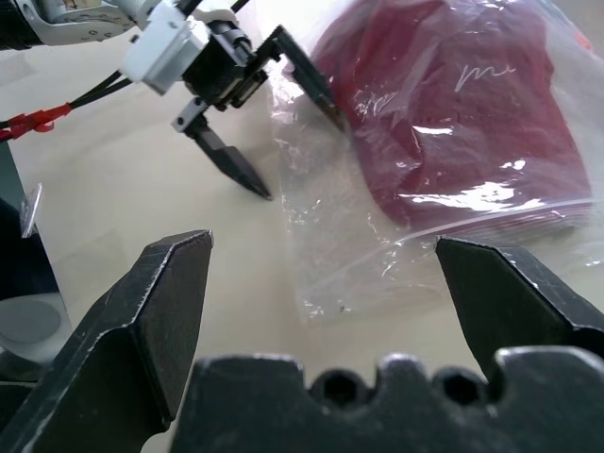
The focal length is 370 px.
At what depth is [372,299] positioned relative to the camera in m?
0.20

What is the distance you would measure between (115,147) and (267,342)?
214mm

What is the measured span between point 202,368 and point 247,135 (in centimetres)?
25.6

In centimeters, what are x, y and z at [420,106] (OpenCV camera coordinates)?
(7.4, -7.3, 22.3)

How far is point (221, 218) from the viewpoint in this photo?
0.807 feet

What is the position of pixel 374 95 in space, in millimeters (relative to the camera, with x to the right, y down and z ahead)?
(51, -88, 250)

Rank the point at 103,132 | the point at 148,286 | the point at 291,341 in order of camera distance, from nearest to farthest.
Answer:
the point at 148,286 < the point at 291,341 < the point at 103,132

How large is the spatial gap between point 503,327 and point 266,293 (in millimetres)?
150

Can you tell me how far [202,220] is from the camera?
0.25 m

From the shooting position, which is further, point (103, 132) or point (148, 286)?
point (103, 132)

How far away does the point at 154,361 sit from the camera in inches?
2.41

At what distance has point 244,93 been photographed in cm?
26.9

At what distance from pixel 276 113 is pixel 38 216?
197 mm

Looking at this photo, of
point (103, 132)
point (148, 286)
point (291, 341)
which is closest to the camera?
point (148, 286)

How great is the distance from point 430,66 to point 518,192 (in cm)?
9.0

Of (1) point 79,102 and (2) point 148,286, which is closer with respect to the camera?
(2) point 148,286

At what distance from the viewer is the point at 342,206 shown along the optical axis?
236mm

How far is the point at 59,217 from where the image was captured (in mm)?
272

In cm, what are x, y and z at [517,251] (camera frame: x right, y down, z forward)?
(4.4, 0.5, 7.5)

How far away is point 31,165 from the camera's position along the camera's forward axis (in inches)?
11.94

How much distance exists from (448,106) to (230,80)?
0.13 metres

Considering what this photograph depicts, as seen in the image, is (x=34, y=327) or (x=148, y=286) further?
(x=34, y=327)

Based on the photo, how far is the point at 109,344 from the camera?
5.6cm
